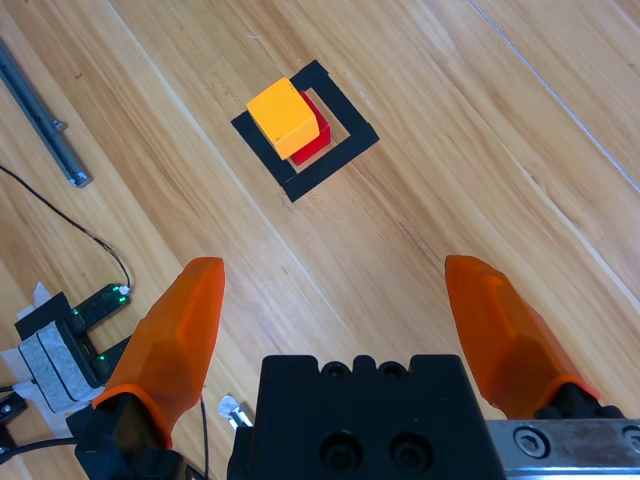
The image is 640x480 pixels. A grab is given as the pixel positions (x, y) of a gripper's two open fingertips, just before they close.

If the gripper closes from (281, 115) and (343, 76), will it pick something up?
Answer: No

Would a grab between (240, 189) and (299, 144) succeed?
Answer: No

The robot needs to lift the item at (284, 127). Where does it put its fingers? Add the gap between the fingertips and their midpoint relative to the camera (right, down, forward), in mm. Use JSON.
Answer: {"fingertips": [[256, 147], [316, 105]], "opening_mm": 61, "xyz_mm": [-28, -100, 323]}

